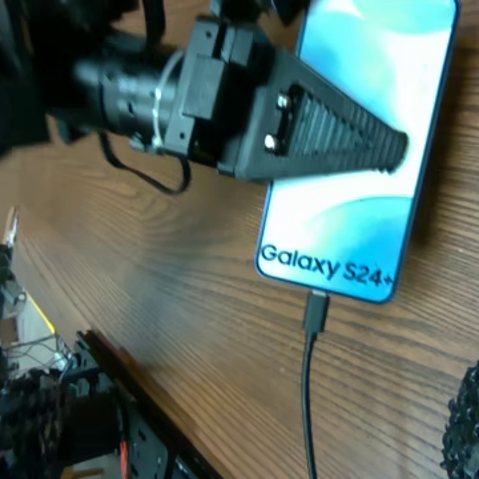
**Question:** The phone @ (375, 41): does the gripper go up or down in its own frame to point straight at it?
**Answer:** Up

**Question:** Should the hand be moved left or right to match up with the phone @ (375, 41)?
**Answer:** Right

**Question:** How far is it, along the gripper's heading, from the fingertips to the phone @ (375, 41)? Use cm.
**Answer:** 16.9 cm

